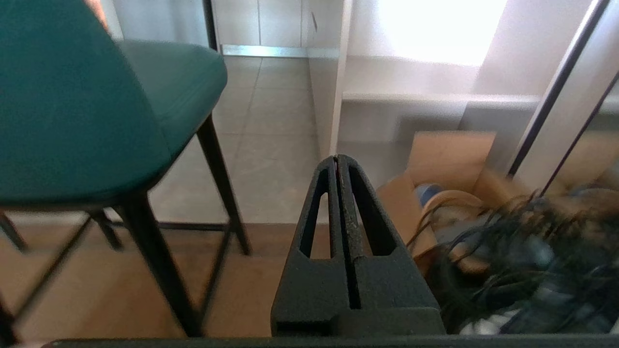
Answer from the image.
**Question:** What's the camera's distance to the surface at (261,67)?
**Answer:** 231.2 cm

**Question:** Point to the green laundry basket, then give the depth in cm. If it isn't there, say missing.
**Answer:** missing

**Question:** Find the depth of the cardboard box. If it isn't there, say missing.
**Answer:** 95.0 cm

